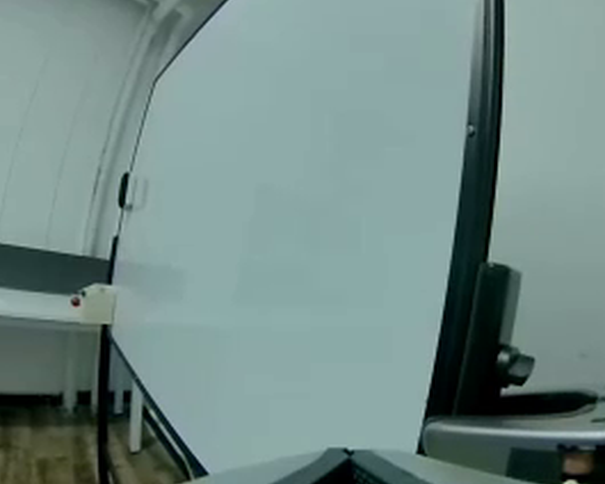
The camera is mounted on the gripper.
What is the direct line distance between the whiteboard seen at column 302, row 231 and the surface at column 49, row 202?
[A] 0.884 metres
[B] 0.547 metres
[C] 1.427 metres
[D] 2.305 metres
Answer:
[D]
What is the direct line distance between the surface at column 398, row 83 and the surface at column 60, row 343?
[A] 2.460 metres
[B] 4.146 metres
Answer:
[A]
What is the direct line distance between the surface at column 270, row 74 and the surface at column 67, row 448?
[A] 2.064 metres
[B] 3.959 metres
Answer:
[A]
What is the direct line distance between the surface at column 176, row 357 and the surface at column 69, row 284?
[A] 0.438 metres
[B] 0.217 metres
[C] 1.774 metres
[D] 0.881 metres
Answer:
[C]
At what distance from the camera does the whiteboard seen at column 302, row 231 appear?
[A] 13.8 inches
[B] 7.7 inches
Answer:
[A]
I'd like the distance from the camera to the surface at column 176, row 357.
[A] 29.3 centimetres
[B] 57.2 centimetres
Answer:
[B]
